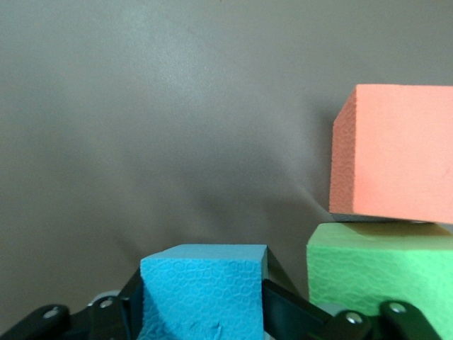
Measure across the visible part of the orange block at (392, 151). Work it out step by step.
Physical size ≈ 5.8 cm
Endpoints: (391, 217), (395, 85)
Size in pixels = √((395 - 391)² + (217 - 85)²) = 132 px
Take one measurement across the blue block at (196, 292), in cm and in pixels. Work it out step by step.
Physical size ≈ 5.5 cm
Endpoints: (144, 292), (260, 292)
Size in pixels = 260 - 144 = 116 px
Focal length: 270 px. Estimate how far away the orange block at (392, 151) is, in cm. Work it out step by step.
Distance = focal length · physical size / size in pixels = 270 · 5.8 / 132 = 11.9 cm
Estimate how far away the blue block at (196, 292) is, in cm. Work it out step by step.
Distance = focal length · physical size / size in pixels = 270 · 5.5 / 116 = 12.8 cm
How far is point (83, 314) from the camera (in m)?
0.111
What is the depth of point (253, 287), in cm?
12.0
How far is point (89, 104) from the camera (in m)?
0.221
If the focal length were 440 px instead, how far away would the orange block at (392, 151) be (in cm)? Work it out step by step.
Distance = focal length · physical size / size in pixels = 440 · 5.8 / 132 = 19.3 cm
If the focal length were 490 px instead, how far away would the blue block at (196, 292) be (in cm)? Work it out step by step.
Distance = focal length · physical size / size in pixels = 490 · 5.5 / 116 = 23.2 cm
